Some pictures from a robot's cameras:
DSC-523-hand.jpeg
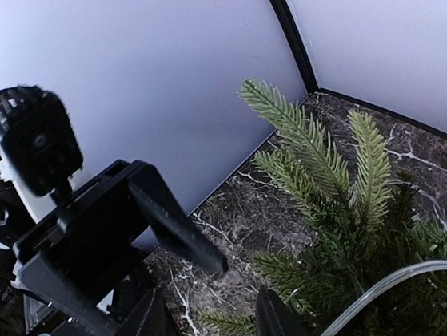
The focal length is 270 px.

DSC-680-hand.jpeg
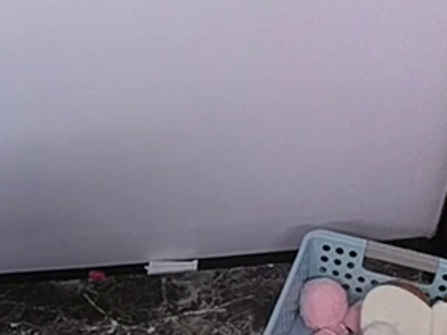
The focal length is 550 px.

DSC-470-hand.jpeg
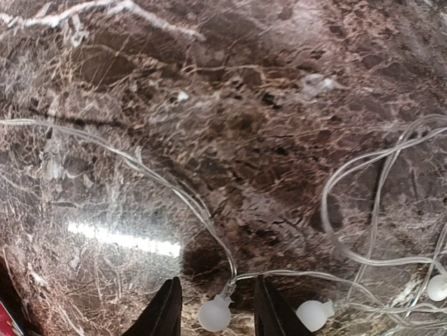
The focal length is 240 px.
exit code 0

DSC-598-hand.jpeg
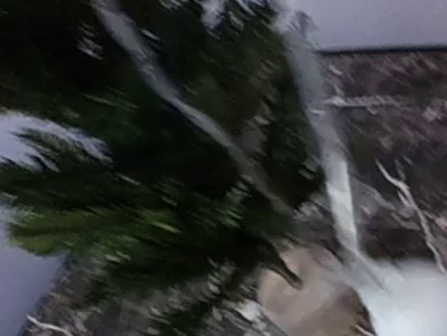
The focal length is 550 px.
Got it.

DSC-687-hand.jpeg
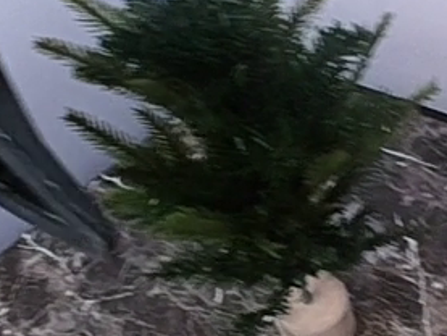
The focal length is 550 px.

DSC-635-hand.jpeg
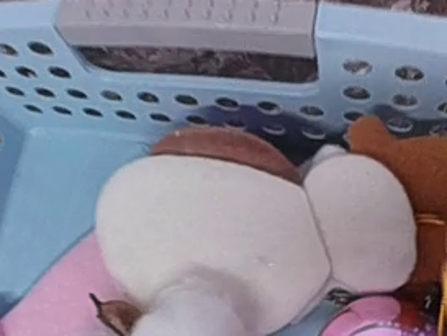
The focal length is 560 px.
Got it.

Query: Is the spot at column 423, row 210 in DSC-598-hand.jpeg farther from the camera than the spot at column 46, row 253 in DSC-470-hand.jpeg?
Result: yes
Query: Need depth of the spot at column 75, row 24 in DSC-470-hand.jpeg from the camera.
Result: 94 millimeters
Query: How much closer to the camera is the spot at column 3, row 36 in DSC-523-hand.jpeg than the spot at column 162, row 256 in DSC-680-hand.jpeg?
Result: 327 millimeters
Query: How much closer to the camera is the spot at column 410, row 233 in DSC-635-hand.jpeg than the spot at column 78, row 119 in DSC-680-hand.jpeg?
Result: 397 millimeters
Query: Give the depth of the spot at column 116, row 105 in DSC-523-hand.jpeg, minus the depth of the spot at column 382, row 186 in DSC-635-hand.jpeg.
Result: 382 millimeters
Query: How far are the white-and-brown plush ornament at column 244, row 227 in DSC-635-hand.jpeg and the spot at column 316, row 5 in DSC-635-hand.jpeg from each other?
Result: 70 millimeters
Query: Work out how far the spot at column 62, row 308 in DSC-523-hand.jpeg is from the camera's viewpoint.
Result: 109 millimeters
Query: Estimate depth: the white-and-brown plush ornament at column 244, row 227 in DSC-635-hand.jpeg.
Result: 173 millimeters
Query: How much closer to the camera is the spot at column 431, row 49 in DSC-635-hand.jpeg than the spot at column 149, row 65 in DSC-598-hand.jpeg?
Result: 124 millimeters
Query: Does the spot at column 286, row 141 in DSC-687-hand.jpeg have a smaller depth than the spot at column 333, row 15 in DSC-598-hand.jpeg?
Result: yes
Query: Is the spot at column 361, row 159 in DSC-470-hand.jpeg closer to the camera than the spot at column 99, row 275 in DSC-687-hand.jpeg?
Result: yes
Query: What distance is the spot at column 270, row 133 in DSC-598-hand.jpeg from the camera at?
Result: 307 millimeters
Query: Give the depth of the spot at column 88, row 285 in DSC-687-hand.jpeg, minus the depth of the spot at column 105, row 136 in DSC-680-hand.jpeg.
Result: 142 millimeters
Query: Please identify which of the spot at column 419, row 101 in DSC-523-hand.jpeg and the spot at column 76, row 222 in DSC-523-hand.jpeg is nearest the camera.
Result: the spot at column 76, row 222 in DSC-523-hand.jpeg
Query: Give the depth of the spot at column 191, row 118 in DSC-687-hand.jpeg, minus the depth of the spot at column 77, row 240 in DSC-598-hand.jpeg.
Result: 65 millimeters
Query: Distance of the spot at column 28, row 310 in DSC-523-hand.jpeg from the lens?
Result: 748 millimeters
